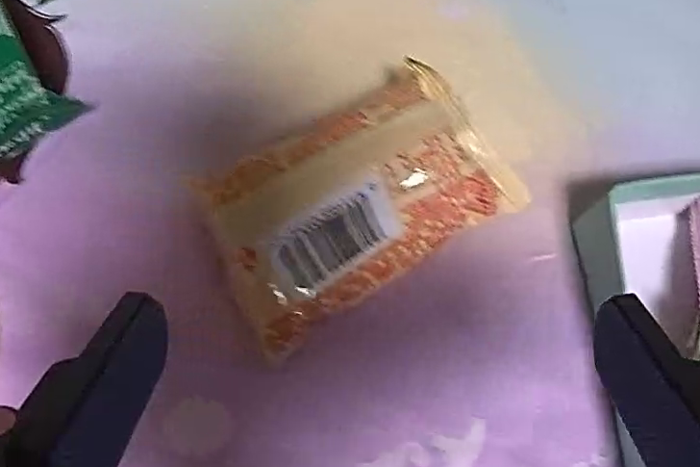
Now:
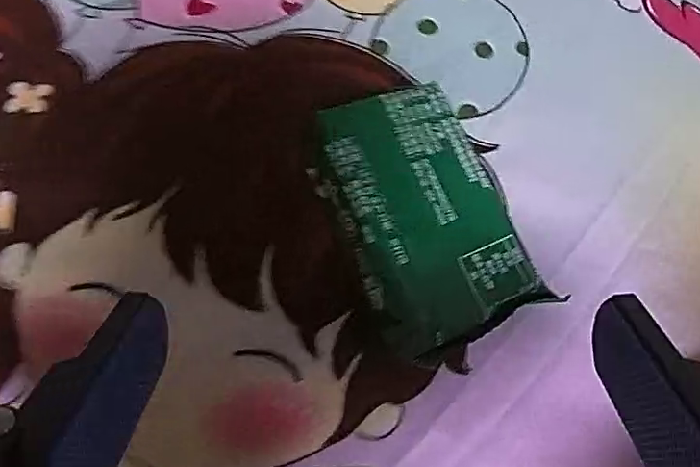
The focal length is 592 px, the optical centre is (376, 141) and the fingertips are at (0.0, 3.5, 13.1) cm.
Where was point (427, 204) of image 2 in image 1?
out of view
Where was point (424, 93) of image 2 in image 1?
out of view
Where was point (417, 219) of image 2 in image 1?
out of view
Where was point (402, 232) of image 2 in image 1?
out of view
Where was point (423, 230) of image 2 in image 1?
out of view
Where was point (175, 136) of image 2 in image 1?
out of view
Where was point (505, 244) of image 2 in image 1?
[14, 68]
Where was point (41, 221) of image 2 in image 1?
out of view
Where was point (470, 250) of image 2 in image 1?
out of view
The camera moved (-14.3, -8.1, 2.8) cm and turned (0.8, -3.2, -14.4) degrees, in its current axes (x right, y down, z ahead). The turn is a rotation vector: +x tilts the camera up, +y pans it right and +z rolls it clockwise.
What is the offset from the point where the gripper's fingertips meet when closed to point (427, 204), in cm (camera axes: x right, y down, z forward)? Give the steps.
Same point in image 1: out of view, so can't triangulate
Depth by eye ≈ 15.9 cm
Right of the camera = (x − centre x) × depth ÷ focal length = (427 − 376) × 15.9 ÷ 592 = 1.4 cm
Down from the camera = (y − centre y) × depth ÷ focal length = (204 − 141) × 15.9 ÷ 592 = 1.7 cm
Offset = (right, down, depth) − fingertips = (1.4, 1.7, 15.9) − (0.0, 3.5, 13.1) = (1.4, -1.8, 2.8) cm
Between the fingers? no
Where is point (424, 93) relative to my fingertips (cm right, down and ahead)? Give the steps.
Same point in image 1: out of view, so can't triangulate
Depth by eye ≈ 17.3 cm
Right of the camera = (x − centre x) × depth ÷ focal length = (424 − 376) × 17.3 ÷ 592 = 1.4 cm
Down from the camera = (y − centre y) × depth ÷ focal length = (93 − 141) × 17.3 ÷ 592 = -1.4 cm
Offset = (right, down, depth) − fingertips = (1.4, -1.4, 17.3) − (0.0, 3.5, 13.1) = (1.4, -4.9, 4.2) cm
Between the fingers? no
